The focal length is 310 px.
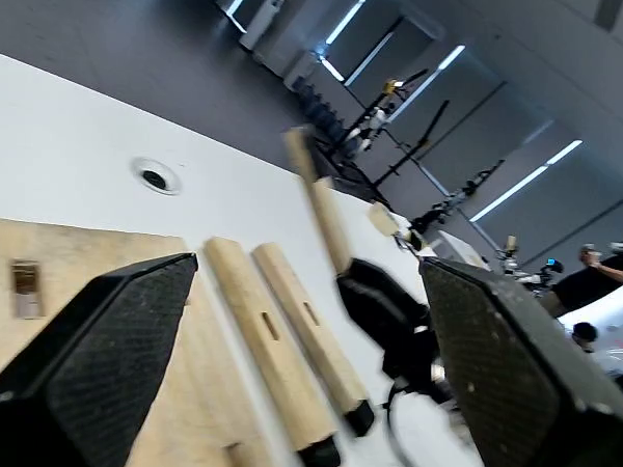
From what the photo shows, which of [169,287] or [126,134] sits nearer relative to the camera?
[169,287]

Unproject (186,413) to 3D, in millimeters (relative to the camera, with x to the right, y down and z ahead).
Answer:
(-74, 107, 183)

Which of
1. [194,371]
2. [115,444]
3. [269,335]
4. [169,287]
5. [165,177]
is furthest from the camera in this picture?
[165,177]

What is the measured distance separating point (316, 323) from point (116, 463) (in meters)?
0.309

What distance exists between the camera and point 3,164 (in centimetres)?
24.2

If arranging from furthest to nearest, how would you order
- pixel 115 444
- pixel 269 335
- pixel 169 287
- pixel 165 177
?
pixel 165 177
pixel 269 335
pixel 169 287
pixel 115 444

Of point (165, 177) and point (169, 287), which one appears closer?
point (169, 287)

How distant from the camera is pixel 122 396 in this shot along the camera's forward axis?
6.3cm

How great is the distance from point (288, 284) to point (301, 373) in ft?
0.359

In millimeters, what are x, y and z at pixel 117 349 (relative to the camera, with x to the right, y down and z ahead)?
(-38, 23, 62)

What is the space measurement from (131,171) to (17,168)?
0.333 feet

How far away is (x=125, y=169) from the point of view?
338 millimetres

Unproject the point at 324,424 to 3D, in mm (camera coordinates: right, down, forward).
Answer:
(11, 162, 259)

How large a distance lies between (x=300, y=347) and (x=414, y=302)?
0.148 meters

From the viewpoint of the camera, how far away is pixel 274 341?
0.284m

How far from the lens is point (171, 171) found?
0.395 meters

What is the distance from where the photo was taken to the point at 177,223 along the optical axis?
337 mm

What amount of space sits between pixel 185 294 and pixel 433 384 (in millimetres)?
223

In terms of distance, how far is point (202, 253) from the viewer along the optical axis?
1.091 feet

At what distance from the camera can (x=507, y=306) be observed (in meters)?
0.060

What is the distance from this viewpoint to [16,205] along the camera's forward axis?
0.228 m

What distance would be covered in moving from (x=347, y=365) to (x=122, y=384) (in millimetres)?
312
